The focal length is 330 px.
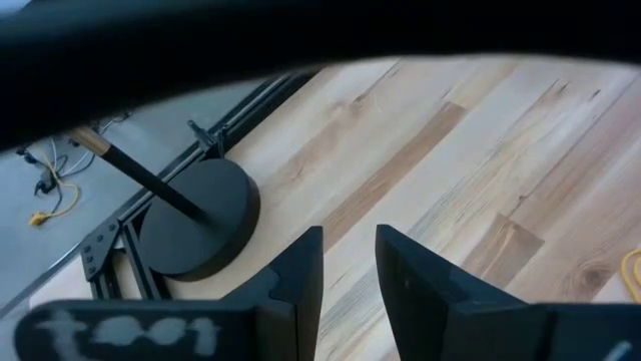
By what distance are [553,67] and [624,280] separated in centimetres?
22.5

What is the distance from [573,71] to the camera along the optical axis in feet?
1.08

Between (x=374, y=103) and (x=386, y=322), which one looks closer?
(x=386, y=322)

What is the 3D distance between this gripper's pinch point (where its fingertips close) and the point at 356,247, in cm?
20.8

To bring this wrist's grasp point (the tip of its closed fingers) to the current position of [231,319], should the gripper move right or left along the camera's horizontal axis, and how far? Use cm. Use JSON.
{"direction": "left", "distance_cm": 2.0}

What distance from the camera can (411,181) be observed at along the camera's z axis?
0.33 metres

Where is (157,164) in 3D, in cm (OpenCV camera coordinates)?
(-103.2, -11.7, 201.8)

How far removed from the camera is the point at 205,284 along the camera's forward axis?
13.81 inches

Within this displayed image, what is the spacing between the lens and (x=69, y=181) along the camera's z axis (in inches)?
93.76

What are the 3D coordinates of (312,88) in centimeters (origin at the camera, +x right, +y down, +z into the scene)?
(-1.4, -13.6, 46.6)

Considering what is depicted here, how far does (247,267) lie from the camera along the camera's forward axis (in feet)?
1.13

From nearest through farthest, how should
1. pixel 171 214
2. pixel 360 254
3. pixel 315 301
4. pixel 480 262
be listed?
pixel 315 301 → pixel 480 262 → pixel 360 254 → pixel 171 214

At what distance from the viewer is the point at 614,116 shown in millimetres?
289

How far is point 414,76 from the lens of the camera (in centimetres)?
40.7

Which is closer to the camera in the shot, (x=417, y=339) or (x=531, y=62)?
(x=417, y=339)

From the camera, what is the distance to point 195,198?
39.0cm

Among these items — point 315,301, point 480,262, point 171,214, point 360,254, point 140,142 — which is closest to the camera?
point 315,301

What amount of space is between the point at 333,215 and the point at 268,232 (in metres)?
0.07

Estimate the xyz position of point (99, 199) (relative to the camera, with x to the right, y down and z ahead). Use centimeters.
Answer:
(-147.2, 10.1, 212.0)

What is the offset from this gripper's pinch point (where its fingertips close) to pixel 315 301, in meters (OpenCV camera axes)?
(-0.012, 0.011, -0.027)

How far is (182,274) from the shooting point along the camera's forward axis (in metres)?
0.34

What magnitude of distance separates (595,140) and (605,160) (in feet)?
0.07

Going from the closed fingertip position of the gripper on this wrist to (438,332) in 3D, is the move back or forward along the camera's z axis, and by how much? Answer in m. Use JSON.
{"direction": "back", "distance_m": 0.046}

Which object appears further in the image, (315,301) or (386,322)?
(386,322)

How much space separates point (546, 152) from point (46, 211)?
2.93 m

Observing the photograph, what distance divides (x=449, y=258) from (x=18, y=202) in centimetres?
328.1

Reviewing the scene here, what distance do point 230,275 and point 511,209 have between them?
28.0cm
